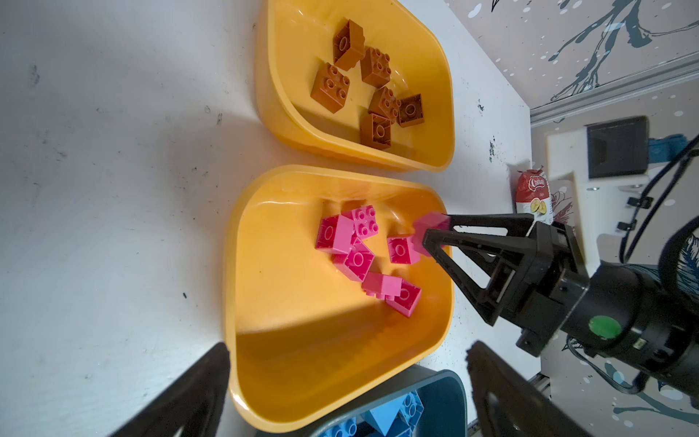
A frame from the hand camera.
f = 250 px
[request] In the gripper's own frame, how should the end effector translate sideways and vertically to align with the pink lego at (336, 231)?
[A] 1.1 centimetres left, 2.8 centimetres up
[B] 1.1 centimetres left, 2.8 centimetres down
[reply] B
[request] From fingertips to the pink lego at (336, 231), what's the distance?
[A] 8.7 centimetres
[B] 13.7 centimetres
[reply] B
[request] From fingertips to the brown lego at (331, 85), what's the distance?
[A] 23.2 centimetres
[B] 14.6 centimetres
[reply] A
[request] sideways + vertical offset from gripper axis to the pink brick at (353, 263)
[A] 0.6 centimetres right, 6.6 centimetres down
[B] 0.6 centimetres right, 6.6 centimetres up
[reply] A
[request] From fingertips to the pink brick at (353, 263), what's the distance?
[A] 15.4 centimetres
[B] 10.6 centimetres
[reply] A
